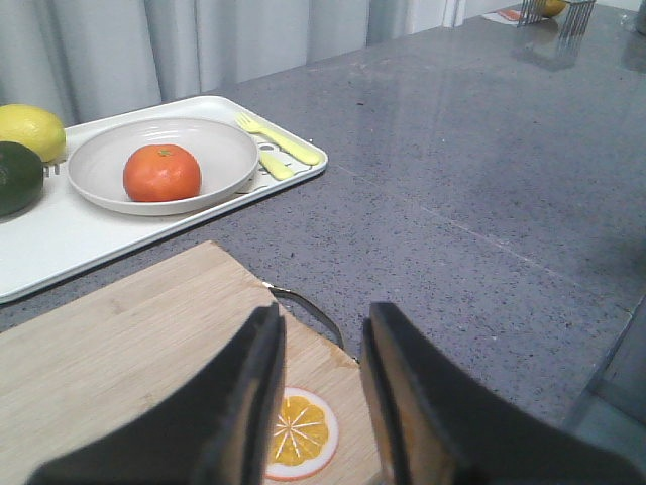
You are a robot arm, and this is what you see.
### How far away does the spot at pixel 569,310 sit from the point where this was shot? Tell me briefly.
Close to 40.5cm.

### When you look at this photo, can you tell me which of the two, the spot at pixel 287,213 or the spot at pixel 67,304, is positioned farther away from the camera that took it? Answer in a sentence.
That's the spot at pixel 287,213.

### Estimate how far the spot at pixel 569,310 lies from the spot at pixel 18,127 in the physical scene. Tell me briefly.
55.5cm

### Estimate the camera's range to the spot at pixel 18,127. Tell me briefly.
Looks like 51.8cm.

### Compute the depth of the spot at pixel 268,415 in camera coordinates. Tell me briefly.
9.8cm from the camera.

